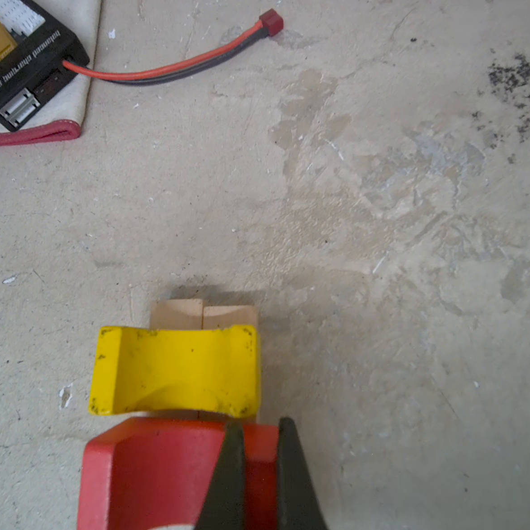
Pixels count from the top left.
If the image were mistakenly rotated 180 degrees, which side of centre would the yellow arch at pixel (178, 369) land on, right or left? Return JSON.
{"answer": "right"}
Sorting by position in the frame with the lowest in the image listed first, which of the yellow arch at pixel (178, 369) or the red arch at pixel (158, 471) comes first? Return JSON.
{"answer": "the red arch"}
